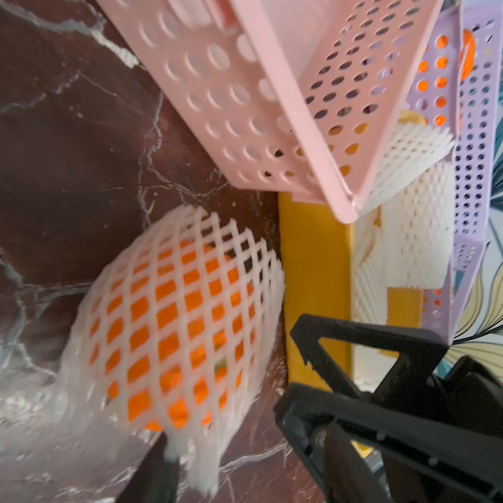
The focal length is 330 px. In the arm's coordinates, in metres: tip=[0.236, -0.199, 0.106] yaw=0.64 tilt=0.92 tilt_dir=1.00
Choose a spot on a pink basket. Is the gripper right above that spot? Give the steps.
Pink basket: pixel (279, 53)
Spot straight below the gripper: (218, 418)
Error right in the picture ≈ 0.022 m
Error up in the picture ≈ 0.105 m
Picture right, in the arm's axes = (cos(yaw), sin(yaw)) = (cos(0.64), sin(0.64)) = (0.802, 0.597)
Picture up, in the arm's axes = (-sin(yaw), cos(yaw)) = (-0.597, 0.802)
Move = error right × picture right + error up × picture up = 0.022 × (0.802, 0.597) + 0.105 × (-0.597, 0.802) = (-0.045, 0.097) m
New position = tip + move = (0.236, -0.199) + (-0.045, 0.097) = (0.191, -0.102) m
Length of the move = √((-0.045)² + 0.097²) = 0.107 m
Lined up (within 0.02 m)? 0.107 ≥ 0.02, so no
